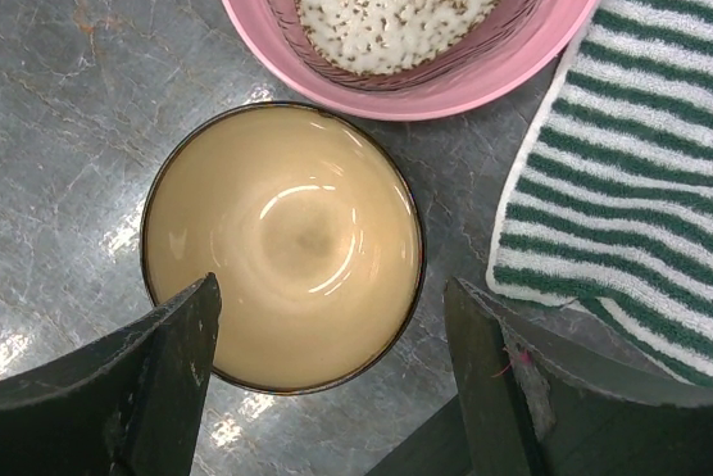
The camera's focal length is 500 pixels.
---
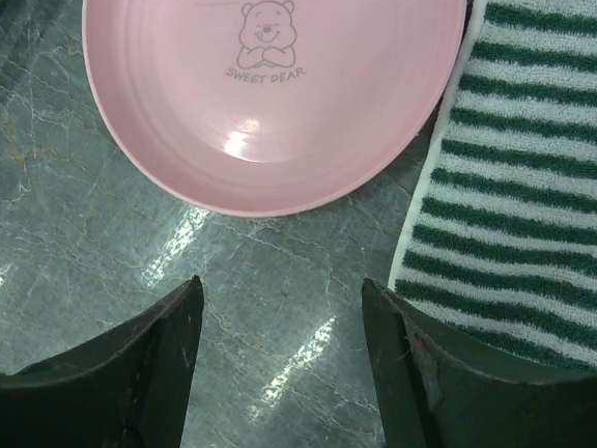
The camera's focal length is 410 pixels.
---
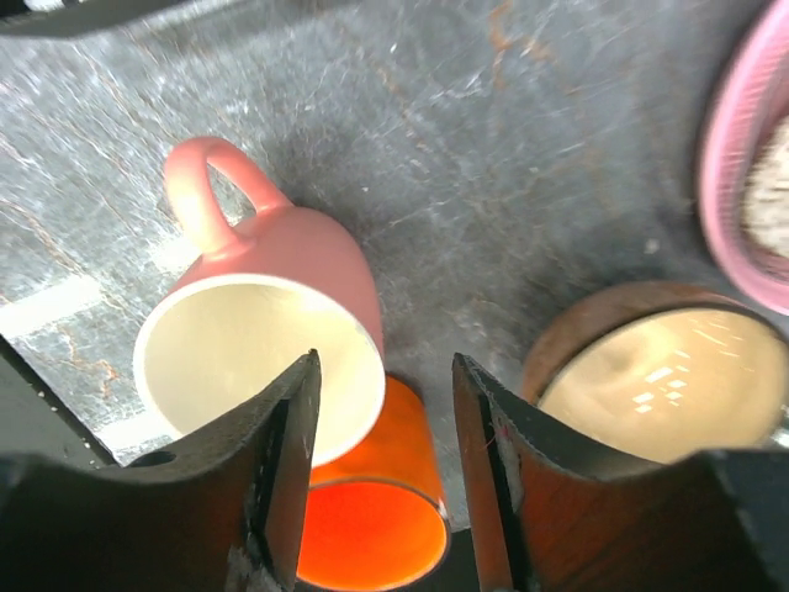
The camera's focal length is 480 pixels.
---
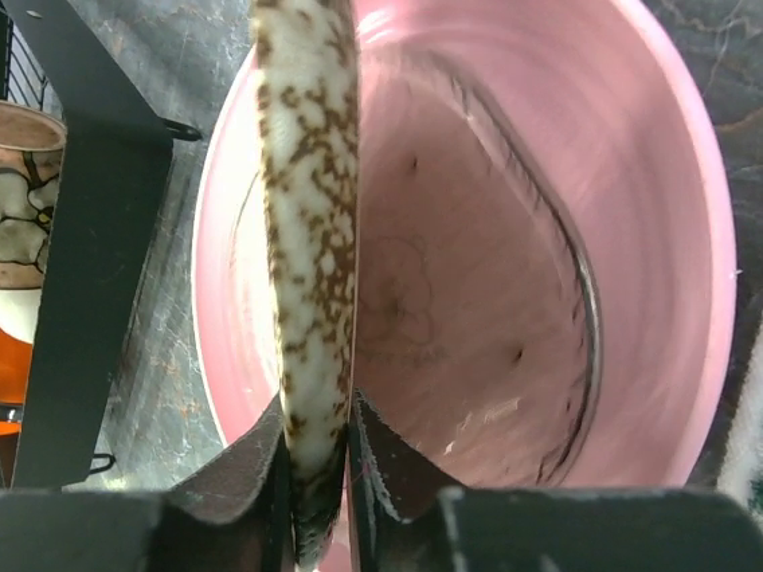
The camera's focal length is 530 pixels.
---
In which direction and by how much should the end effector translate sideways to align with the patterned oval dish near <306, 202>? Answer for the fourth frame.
left by 2 millimetres

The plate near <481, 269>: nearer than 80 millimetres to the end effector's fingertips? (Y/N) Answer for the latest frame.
Y

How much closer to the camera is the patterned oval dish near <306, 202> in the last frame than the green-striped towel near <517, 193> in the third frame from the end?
120 millimetres

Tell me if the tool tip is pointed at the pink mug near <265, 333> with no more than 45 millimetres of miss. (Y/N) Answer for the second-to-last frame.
N

